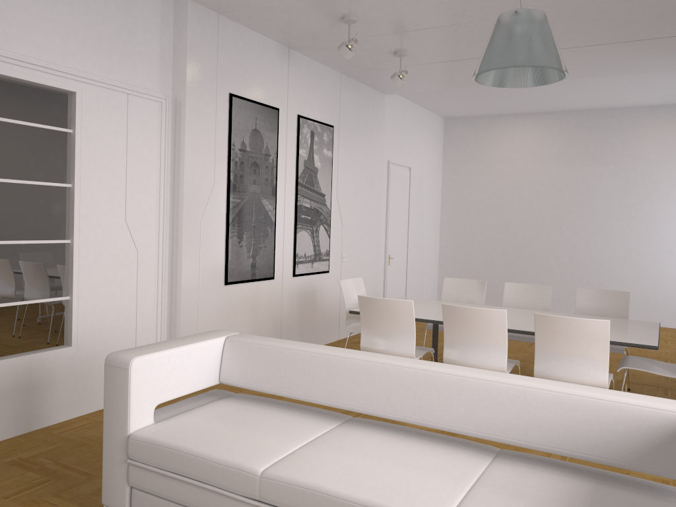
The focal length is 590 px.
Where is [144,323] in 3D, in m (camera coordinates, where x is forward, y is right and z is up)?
(4.85, -1.60, -0.68)

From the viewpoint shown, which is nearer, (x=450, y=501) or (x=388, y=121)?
(x=450, y=501)

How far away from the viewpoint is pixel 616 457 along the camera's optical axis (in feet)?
7.34

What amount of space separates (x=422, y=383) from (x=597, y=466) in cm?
185

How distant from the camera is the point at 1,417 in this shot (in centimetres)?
383

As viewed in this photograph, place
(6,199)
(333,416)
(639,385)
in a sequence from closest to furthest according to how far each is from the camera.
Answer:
1. (333,416)
2. (6,199)
3. (639,385)

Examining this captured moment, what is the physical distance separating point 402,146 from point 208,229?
4839mm

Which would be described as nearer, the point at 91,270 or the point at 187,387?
the point at 187,387

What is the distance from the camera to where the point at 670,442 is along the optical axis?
2.16 metres

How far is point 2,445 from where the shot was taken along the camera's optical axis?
12.3 feet

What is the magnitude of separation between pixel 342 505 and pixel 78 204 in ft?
10.2

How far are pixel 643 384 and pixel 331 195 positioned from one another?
3901 millimetres

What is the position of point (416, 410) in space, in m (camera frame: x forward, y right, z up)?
(2.64, 0.35, -0.76)

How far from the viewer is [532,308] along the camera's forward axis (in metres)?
5.93

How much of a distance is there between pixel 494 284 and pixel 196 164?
22.8ft

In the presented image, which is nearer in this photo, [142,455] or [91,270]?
[142,455]

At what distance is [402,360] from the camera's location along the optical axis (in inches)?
109

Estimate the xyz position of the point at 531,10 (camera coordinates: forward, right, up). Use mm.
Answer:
(2798, 926, 1101)

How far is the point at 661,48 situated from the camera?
5807 millimetres

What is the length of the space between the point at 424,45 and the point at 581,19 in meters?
1.51

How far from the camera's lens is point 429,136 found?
33.9 ft

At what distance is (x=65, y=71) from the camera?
4.07 meters

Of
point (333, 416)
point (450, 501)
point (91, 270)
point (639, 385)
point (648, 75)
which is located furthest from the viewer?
point (648, 75)
